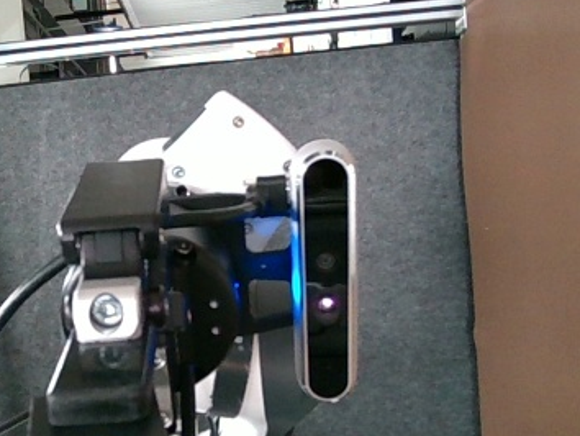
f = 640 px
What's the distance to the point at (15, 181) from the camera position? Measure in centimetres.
139.3 cm

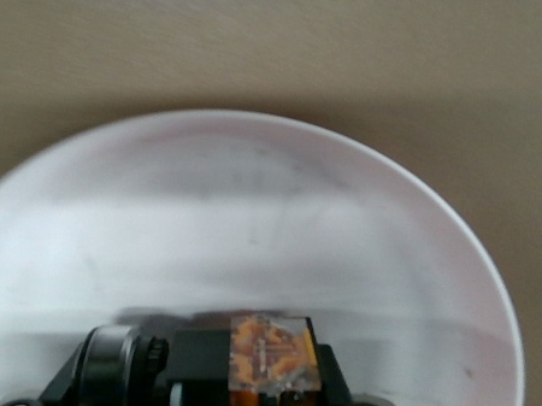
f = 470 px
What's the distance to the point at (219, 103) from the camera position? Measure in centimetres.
13.7 cm

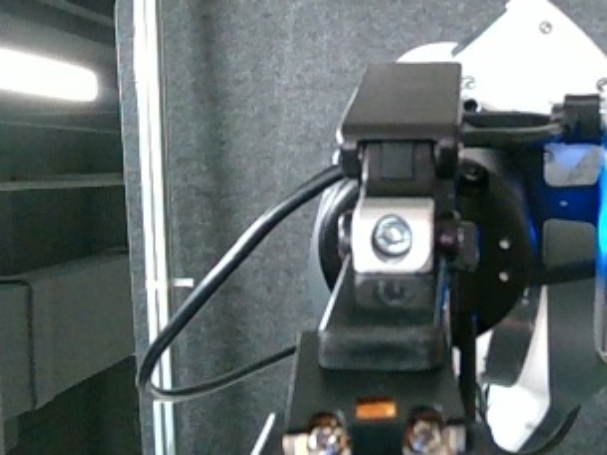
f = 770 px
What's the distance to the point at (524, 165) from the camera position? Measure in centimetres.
29.0 cm

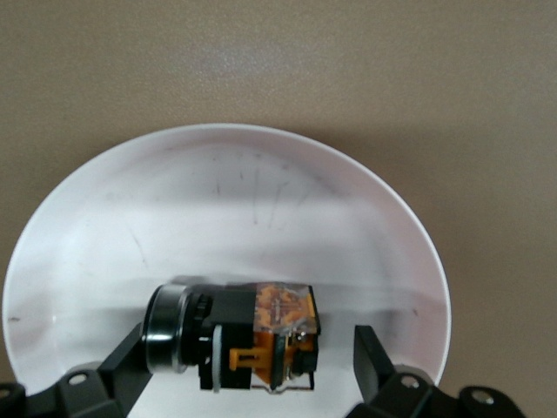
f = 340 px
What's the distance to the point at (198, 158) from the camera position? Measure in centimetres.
13.3 cm

